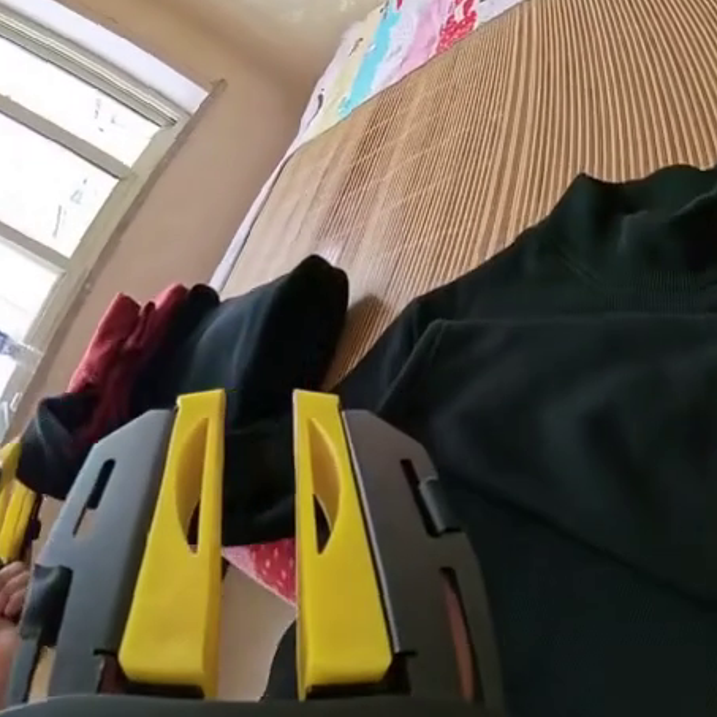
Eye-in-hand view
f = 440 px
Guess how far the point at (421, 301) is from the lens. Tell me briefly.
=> 38.0cm from the camera.
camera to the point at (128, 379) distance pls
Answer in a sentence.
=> I'd say 54.4cm.
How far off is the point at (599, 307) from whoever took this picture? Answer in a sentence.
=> It's 26.5cm away.
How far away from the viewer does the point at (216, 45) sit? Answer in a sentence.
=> I'd say 155.3cm.
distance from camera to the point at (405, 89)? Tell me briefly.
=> Maybe 75.8cm.
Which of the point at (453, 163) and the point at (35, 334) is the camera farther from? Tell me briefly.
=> The point at (35, 334), I'd say.
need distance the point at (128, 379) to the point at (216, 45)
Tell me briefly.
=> Approximately 169.9cm.
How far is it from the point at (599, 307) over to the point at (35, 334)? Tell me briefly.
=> ~152.8cm
